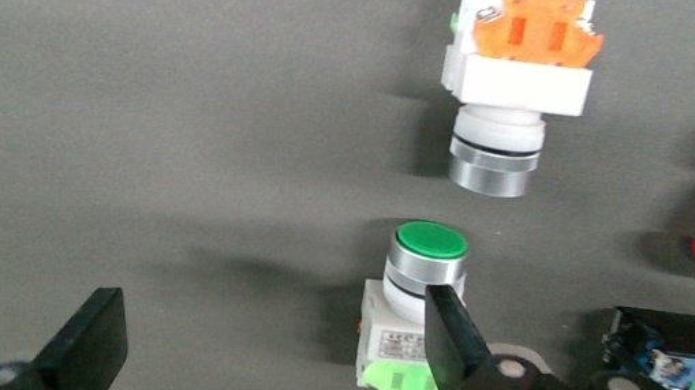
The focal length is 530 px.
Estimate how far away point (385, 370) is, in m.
0.168
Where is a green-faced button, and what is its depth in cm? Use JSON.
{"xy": [425, 239], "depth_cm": 18.1}
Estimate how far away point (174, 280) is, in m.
0.208
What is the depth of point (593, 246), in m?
0.199
